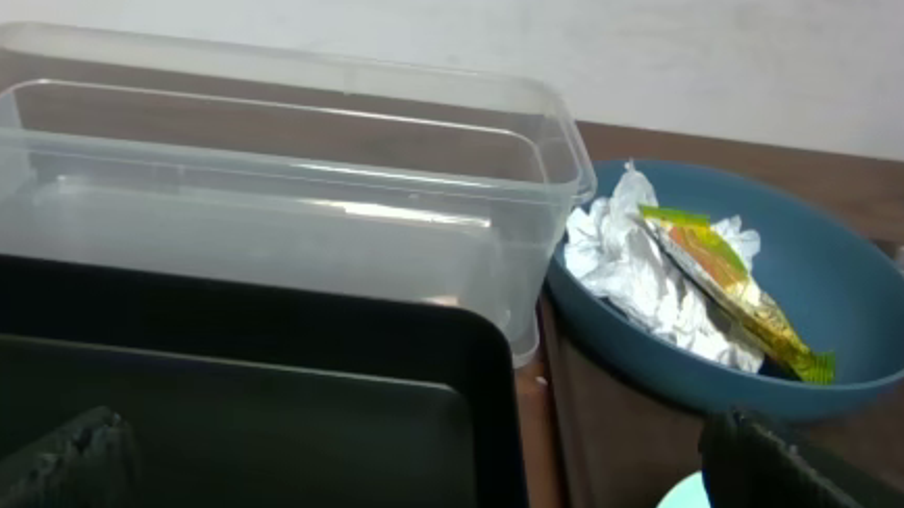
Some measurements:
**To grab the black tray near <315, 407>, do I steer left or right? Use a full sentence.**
The black tray near <315, 407> lies to the gripper's left.

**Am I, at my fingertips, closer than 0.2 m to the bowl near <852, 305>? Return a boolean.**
false

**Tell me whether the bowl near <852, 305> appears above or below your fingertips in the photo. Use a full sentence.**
In the photo, the bowl near <852, 305> is above the fingertips.

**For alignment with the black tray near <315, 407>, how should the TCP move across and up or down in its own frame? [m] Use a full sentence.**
Aligning the claw with the black tray near <315, 407> in the gripper's frame takes 0.04 m left and 0.14 m down.

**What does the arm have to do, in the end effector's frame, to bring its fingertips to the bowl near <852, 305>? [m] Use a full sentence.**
The hand-frame displacement from the fingertips to the bowl near <852, 305> is 0.25 m right, 0.15 m down and 0.25 m forward.

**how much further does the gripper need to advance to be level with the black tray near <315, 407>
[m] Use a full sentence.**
The gripper's remaining advance to be level with the black tray near <315, 407> is 0.16 m.

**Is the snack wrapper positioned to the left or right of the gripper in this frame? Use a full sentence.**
In the photo, the snack wrapper is found to the right of the gripper.

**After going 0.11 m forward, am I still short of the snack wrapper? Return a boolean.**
true

